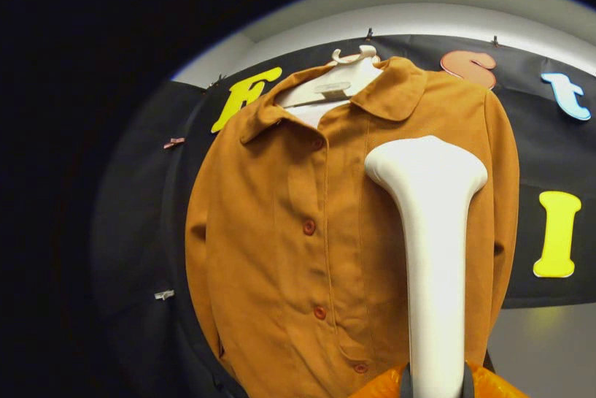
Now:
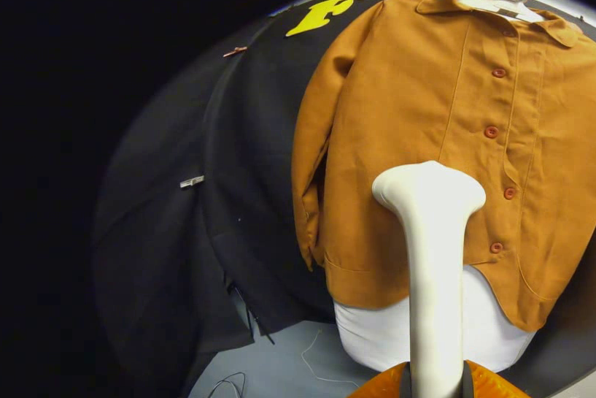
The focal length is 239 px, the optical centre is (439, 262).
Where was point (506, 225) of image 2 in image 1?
out of view
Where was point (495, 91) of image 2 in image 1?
[309, 259]
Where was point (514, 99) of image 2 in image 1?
[330, 264]
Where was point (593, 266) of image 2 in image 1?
out of view
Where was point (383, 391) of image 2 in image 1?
on the gripper
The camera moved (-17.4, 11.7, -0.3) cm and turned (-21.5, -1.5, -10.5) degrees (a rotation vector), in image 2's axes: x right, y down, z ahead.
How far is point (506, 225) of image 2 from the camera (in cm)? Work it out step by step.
Match in image 1: out of view, so can't triangulate
Depth ≈ 27.3 cm
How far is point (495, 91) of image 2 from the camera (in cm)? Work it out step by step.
Match in image 1: (309, 259)
Lens distortion: too large to triangulate
Depth ≈ 19.4 cm
